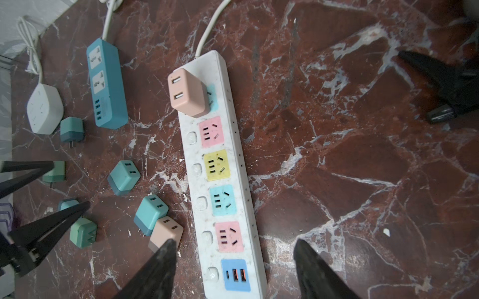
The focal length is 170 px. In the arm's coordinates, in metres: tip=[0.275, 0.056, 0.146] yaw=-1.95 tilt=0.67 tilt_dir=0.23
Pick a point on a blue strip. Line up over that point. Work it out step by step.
Blue strip: at (114, 103)
Spot straight below the gripper: (274, 199)
Offset right in the image: about -0.285 m
Offset up in the image: about 0.148 m
Image right, in the arm's axes = (cos(yaw), sin(yaw)) = (cos(-1.95), sin(-1.95)) = (-0.370, -0.929)
Image up, in the arm's axes = (-sin(yaw), cos(yaw)) = (0.929, -0.370)
Move = offset right * image right + offset up * image up = -0.285 * (-0.370, -0.929) + 0.148 * (0.929, -0.370) = (0.243, 0.210) m
Target = tip + move = (0.275, 0.056) + (0.243, 0.210) = (0.518, 0.266) m
Length of the move = sqrt(0.243^2 + 0.210^2) = 0.321 m
Lined up before moving (within 0.02 m)? 0.321 >= 0.02, so no
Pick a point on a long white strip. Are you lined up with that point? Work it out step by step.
Long white strip: at (190, 152)
Spot straight below the gripper: (274, 199)
Offset right in the image: about -0.109 m
Offset up in the image: about 0.057 m
Image right, in the arm's axes = (cos(yaw), sin(yaw)) = (cos(-1.95), sin(-1.95)) = (-0.370, -0.929)
Image up, in the arm's axes = (-sin(yaw), cos(yaw)) = (0.929, -0.370)
Move = offset right * image right + offset up * image up = -0.109 * (-0.370, -0.929) + 0.057 * (0.929, -0.370) = (0.093, 0.080) m
Target = tip + move = (0.275, 0.056) + (0.093, 0.080) = (0.368, 0.136) m
Length of the move = sqrt(0.093^2 + 0.080^2) = 0.123 m
Lined up (within 0.02 m)? 0.123 >= 0.02, so no
